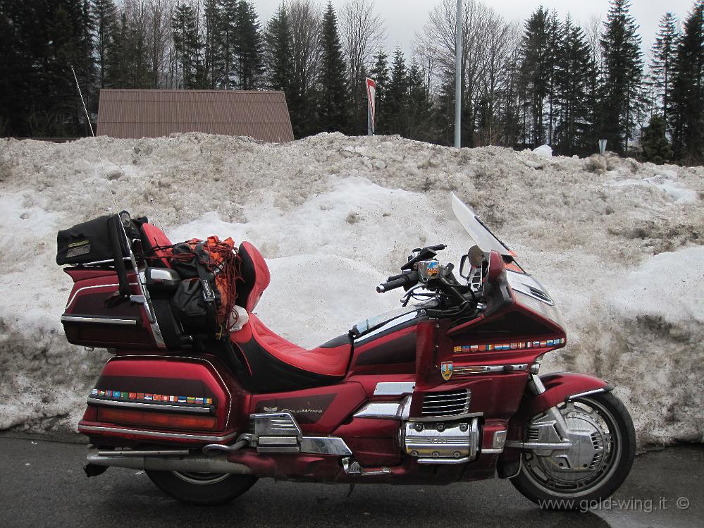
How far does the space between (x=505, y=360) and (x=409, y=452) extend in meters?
0.72

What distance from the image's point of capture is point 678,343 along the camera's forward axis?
5.53m

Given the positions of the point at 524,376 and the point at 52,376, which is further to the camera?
the point at 52,376

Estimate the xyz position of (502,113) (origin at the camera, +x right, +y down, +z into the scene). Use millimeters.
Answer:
(11386, -11334, 48069)

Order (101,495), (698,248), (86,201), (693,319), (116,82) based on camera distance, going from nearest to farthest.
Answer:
(101,495) < (693,319) < (698,248) < (86,201) < (116,82)

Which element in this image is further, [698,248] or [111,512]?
[698,248]

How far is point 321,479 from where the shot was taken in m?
3.54

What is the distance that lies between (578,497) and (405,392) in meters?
1.20

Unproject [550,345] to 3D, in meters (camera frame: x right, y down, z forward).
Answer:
(1.07, 0.44, 3.46)

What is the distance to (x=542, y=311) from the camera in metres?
3.47

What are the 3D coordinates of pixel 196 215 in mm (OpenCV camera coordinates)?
(-2024, -632, 8272)

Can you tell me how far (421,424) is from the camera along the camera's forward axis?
3.44 meters

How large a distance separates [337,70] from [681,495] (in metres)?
45.7

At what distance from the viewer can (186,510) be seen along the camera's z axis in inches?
151

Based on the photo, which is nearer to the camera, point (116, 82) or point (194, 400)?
point (194, 400)

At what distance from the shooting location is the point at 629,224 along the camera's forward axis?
7631 mm

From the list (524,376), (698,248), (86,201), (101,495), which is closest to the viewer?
(524,376)

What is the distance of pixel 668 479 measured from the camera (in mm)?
4275

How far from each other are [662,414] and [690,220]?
3.35 meters

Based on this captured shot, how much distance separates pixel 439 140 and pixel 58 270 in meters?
37.2

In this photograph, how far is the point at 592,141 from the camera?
49011mm

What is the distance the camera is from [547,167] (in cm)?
928

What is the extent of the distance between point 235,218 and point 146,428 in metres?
4.95
